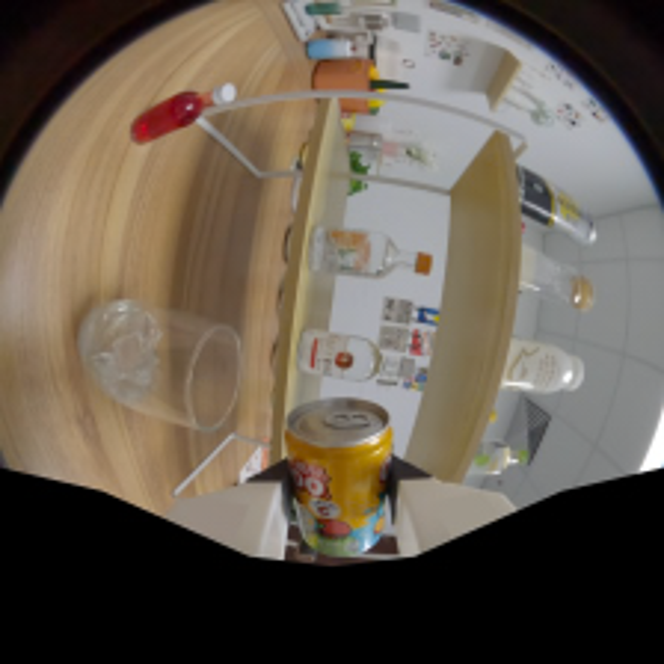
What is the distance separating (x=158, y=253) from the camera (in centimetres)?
20.9

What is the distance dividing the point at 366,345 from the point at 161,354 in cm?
15.1

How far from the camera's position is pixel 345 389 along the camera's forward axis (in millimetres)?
2095

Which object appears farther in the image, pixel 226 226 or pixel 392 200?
pixel 392 200

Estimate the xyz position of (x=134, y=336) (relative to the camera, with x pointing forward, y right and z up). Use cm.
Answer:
(11.0, -10.7, -0.1)

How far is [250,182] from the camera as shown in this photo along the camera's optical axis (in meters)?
0.350

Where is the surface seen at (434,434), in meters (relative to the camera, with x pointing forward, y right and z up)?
(0.281, 0.124, -0.122)

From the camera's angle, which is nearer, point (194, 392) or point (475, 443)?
point (194, 392)

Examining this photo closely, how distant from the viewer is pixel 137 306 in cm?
12.9

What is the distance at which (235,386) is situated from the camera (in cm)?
15.9

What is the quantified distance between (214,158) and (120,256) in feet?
0.591

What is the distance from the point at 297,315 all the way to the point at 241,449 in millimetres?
435

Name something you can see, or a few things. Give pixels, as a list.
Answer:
- orange juice can (339, 478)

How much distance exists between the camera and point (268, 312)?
0.556 meters

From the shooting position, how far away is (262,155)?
35.6 centimetres

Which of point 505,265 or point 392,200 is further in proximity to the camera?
point 392,200

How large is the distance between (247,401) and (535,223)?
2492 millimetres

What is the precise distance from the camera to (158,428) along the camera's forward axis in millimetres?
238
